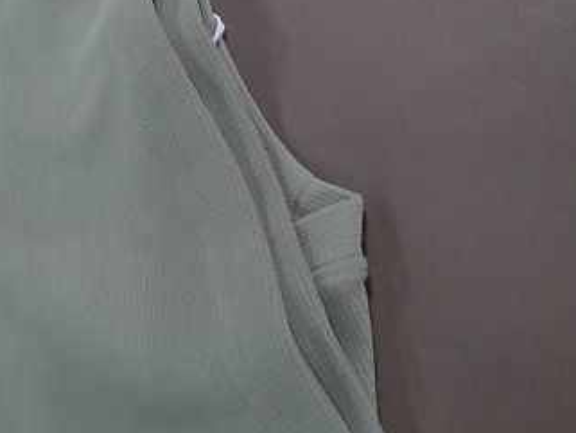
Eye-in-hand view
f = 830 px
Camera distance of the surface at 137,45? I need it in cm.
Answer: approx. 30.2cm
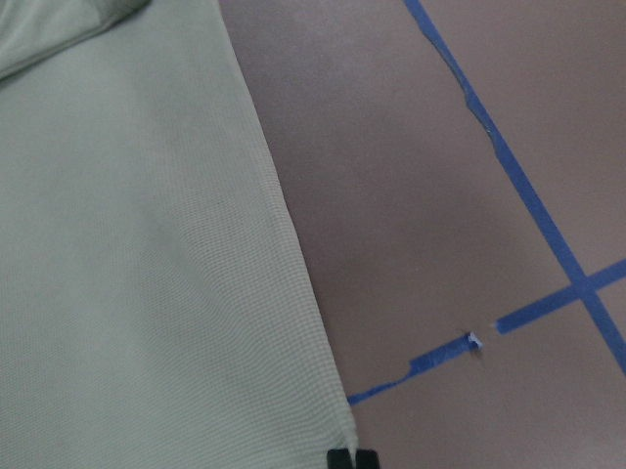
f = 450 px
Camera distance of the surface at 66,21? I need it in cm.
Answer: approx. 41.5cm
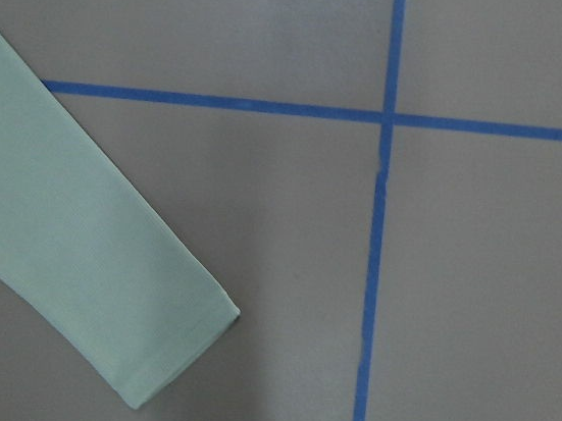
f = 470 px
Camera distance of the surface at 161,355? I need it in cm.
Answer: approx. 39.7cm
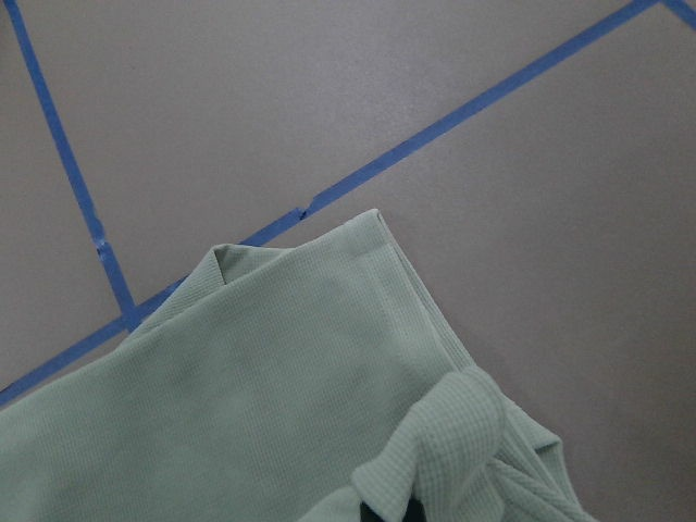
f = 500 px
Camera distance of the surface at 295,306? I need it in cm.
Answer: approx. 29.6cm
